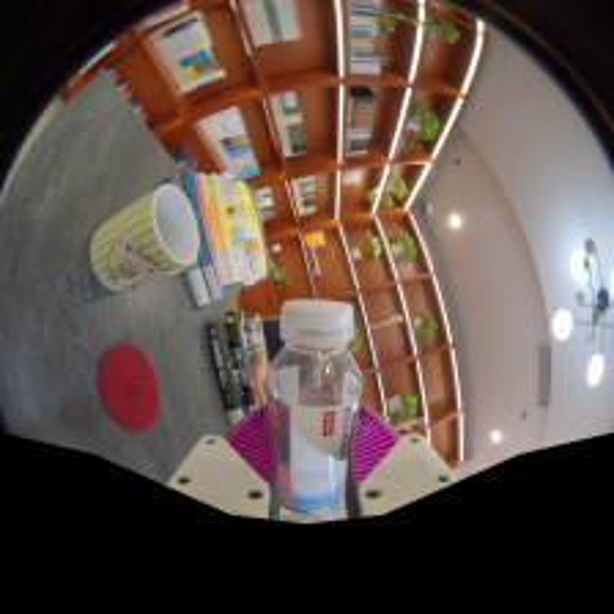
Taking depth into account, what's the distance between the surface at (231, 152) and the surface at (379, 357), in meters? 2.231 m
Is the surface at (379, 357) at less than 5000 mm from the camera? Yes
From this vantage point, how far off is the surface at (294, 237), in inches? 101.4 in
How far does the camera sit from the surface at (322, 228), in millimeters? 2504 mm
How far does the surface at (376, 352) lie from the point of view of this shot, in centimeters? 234.7 cm
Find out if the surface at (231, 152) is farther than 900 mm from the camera Yes
